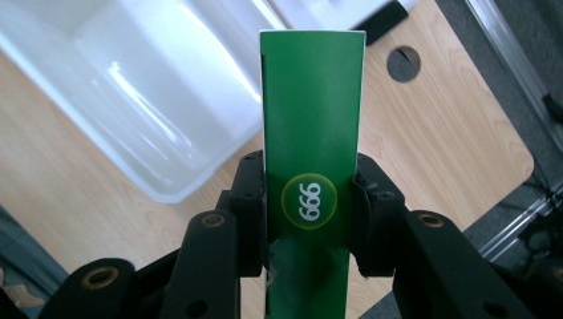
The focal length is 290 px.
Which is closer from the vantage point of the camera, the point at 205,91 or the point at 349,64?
the point at 349,64

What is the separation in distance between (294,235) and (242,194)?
26mm

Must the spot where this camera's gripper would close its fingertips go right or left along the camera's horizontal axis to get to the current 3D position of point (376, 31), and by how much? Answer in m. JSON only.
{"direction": "right", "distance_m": 0.104}

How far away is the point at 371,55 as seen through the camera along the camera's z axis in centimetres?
38.1

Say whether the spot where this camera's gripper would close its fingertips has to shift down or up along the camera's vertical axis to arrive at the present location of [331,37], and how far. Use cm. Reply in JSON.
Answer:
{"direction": "up", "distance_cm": 4.0}

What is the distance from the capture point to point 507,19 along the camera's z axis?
106.8 centimetres

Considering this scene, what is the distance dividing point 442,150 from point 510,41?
1.021 meters

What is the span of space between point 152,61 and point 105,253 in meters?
0.246

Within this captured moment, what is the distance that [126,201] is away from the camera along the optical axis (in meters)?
0.361

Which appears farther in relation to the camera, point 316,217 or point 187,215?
point 187,215

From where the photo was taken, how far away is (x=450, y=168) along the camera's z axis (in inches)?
16.09

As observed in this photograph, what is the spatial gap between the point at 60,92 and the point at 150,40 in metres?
0.148

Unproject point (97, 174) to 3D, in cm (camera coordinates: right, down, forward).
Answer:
(-22.6, 1.9, 35.4)

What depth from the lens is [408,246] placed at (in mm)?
71

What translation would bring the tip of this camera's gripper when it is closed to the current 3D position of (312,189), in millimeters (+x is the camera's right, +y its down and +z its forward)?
(1, 3, -22)

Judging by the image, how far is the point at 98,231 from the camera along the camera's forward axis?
0.360m

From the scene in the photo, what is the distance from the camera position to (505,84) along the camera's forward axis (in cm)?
109.2

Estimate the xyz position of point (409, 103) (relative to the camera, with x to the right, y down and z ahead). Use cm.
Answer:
(17.6, -7.7, 39.3)

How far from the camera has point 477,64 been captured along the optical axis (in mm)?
1074

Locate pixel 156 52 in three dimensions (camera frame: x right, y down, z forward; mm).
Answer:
(-151, -129, 346)

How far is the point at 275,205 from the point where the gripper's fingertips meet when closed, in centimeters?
2.5

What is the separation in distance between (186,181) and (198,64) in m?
0.146

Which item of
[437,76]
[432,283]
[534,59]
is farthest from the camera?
[534,59]

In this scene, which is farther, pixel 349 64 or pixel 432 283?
pixel 349 64

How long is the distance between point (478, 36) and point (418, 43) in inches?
36.23

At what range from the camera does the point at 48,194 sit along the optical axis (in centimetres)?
35.0

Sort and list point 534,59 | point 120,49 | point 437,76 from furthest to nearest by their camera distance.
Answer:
point 534,59 > point 437,76 > point 120,49
